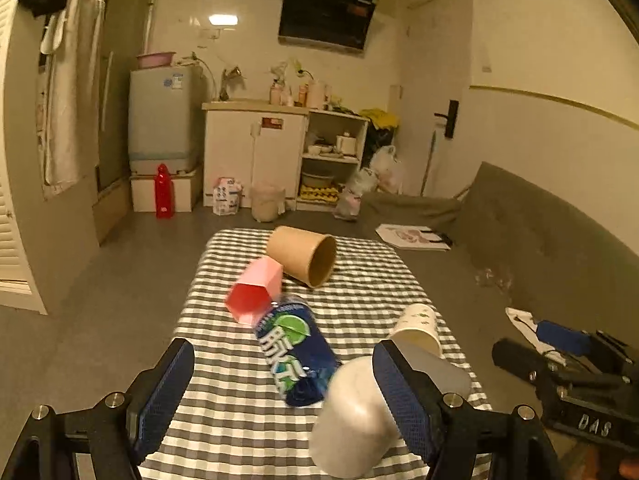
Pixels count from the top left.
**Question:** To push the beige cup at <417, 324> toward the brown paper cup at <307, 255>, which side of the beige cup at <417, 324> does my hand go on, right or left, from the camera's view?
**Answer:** right

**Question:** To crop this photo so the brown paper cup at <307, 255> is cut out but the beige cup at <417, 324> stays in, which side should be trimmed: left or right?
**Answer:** left

